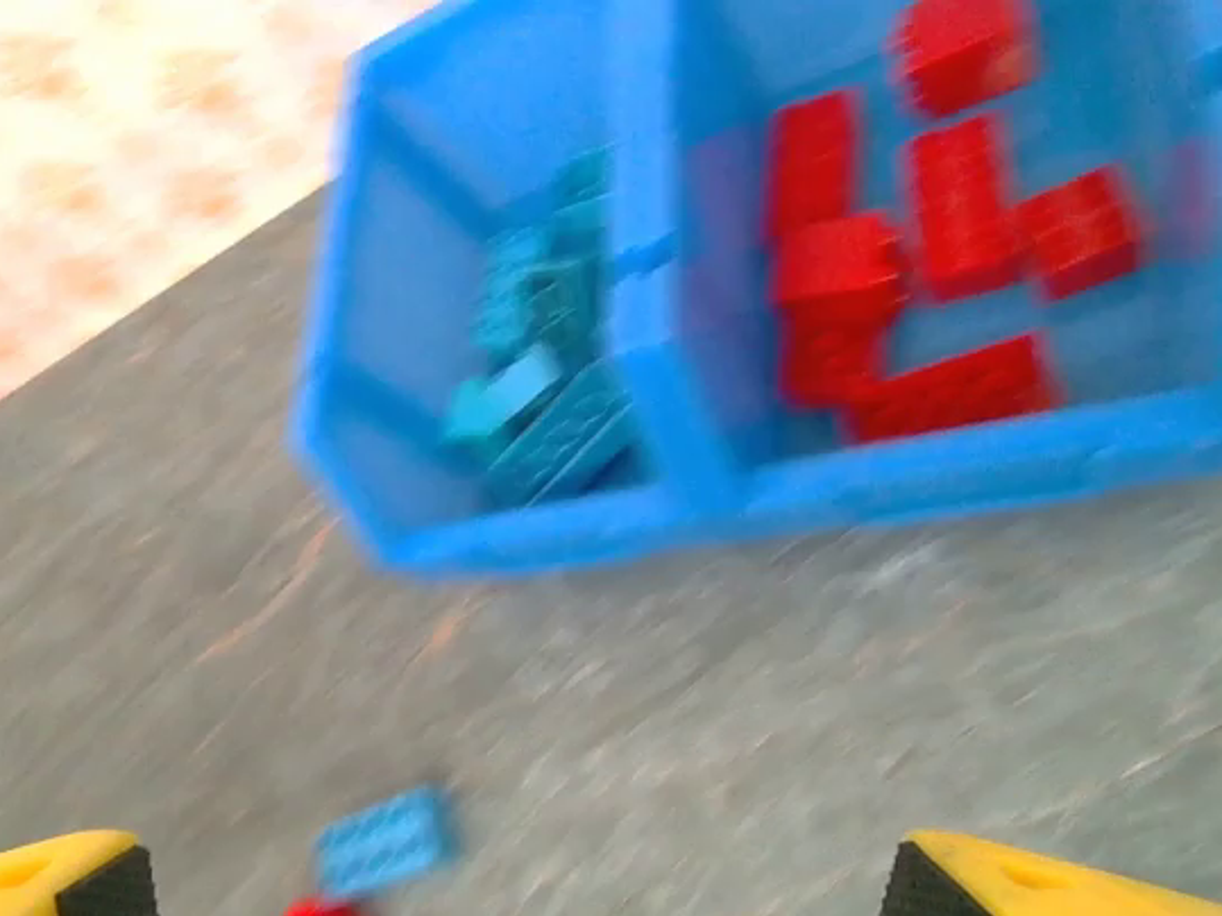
- If the image were spun half a turn in its own plane, would the small blue lego @ (393, 840) lie to the left or right of the red lego @ (1082, 227)?
= right
- Would the horizontal pixel coordinate of the centre be larger than that of the red lego @ (1082, 227)?
= no
